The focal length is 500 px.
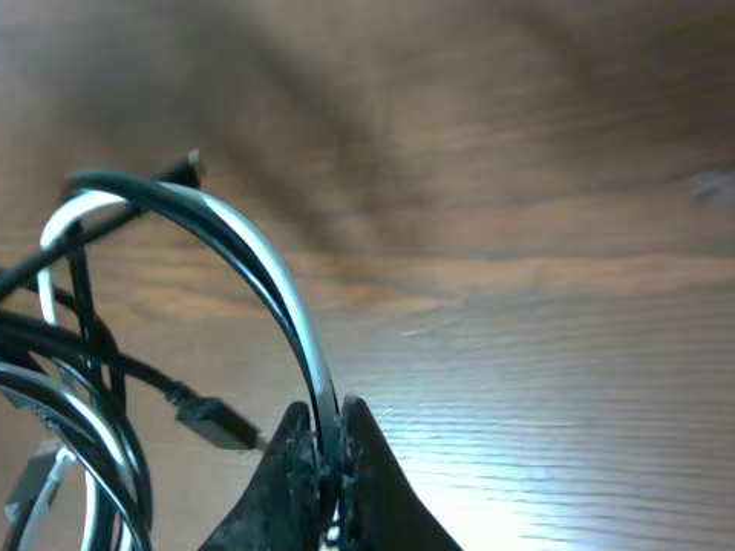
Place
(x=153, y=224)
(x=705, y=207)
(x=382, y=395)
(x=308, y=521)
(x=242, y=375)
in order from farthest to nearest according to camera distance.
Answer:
(x=153, y=224) → (x=242, y=375) → (x=382, y=395) → (x=705, y=207) → (x=308, y=521)

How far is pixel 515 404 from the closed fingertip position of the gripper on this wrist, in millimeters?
166

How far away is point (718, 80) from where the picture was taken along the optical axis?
0.716ft

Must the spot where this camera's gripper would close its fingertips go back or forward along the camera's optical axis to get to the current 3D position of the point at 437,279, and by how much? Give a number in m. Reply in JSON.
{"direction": "forward", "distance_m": 0.156}

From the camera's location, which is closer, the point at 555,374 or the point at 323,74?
the point at 555,374

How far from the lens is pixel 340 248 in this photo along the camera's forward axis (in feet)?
0.871

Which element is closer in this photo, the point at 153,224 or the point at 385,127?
the point at 385,127

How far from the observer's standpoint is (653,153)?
0.737 feet

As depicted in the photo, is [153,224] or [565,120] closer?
[565,120]

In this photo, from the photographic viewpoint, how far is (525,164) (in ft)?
0.785

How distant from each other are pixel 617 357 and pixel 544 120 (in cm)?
11.1

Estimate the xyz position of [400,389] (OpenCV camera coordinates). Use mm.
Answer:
(16, 58, 255)

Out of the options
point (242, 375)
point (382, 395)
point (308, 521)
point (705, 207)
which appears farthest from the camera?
point (242, 375)

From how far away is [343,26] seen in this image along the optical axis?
0.876 ft

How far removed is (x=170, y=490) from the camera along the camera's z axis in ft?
0.972

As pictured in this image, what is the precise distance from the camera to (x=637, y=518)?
22.4cm

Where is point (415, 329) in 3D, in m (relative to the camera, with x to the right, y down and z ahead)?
(0.023, 0.027, 0.253)

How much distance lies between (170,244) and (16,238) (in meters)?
0.144

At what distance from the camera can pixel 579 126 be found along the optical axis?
0.233 m

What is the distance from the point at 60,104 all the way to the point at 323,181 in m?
0.214

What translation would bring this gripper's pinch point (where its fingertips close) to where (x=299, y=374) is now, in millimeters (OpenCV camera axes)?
(-28, 20, 177)

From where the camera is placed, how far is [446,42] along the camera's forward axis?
25.1 centimetres

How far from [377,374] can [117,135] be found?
23.0cm

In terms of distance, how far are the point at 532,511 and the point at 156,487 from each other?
21.8 cm

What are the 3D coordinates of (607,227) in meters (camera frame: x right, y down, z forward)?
(0.104, -0.021, 0.229)

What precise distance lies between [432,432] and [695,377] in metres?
0.114

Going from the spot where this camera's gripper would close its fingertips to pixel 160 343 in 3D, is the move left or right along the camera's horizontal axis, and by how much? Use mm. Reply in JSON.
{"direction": "left", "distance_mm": 120}
